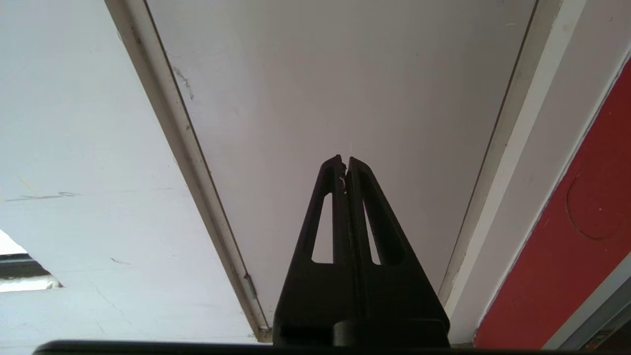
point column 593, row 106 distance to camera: 0.496 metres
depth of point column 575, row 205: 0.556 metres
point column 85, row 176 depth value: 0.604 metres
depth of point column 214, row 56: 0.490 metres
